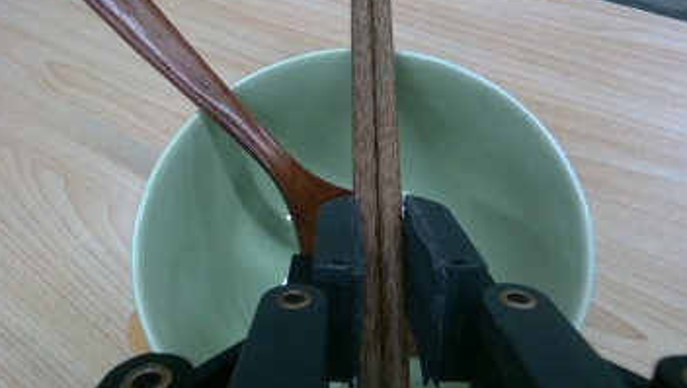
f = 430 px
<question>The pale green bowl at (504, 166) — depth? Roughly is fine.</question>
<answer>The depth is 0.14m.</answer>
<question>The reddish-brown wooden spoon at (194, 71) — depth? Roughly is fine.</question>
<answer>The depth is 0.11m.</answer>
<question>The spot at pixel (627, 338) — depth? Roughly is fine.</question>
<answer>The depth is 0.16m.</answer>
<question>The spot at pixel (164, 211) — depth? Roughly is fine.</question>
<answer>The depth is 0.12m.</answer>
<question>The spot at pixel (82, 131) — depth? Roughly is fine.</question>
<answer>The depth is 0.22m.</answer>
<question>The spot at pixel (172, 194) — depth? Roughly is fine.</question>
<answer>The depth is 0.13m.</answer>
